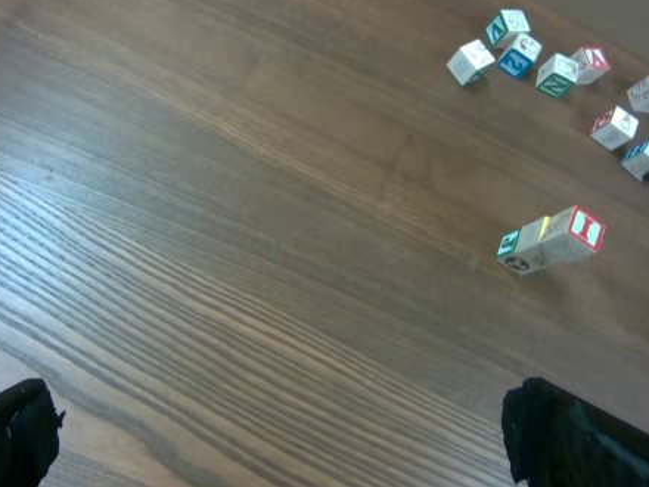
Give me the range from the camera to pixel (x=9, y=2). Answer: Approx. 39.9 cm.
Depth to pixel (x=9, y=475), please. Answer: Approx. 7.9 cm.
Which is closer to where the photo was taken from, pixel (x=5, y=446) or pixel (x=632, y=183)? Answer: Pixel (x=5, y=446).
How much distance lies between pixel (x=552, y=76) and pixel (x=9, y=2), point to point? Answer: Approx. 55.3 cm.
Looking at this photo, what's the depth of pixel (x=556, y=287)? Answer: Approx. 47.7 cm.
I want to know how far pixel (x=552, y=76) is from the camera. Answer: Approx. 54.6 cm.
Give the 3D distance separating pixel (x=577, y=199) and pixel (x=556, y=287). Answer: Approx. 10.8 cm.
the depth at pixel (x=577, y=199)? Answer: Approx. 52.3 cm.
